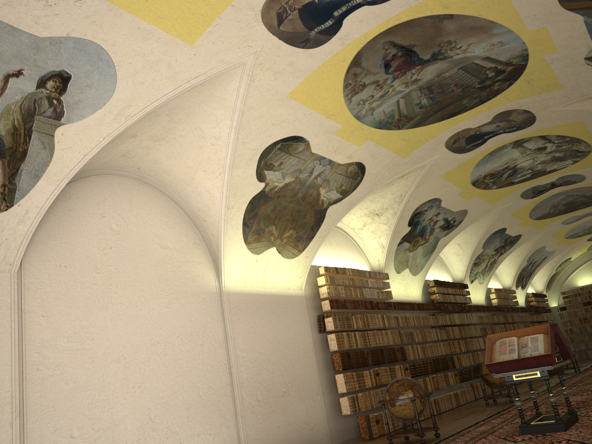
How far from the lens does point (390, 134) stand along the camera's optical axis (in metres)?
13.1

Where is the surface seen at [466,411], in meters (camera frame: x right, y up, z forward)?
(5.30, -5.60, 15.97)

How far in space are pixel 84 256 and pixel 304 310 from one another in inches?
258

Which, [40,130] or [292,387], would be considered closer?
[40,130]

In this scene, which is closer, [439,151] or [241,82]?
[241,82]

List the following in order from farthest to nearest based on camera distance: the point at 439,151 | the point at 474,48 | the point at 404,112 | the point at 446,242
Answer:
the point at 446,242 → the point at 439,151 → the point at 404,112 → the point at 474,48

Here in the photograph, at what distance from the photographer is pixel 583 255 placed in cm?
3690

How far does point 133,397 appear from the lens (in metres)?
9.51

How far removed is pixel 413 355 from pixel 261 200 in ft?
28.0

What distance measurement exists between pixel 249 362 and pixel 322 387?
298cm

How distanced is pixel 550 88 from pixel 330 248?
7.72 m

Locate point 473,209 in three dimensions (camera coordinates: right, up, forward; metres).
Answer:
(6.94, 0.89, 20.08)

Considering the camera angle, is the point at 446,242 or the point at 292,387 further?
the point at 446,242

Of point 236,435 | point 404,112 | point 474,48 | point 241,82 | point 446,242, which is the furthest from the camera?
point 446,242

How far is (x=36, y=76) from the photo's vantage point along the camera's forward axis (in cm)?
754

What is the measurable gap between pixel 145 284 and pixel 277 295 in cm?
409

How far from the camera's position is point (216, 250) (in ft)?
39.8

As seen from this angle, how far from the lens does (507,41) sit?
10022mm

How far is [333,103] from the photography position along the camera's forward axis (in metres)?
11.1

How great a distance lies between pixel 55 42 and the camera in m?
7.34

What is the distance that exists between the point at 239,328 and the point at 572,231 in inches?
969

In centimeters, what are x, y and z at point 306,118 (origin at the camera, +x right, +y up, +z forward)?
(23, 248, 1116)

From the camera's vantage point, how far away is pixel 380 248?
58.9 feet
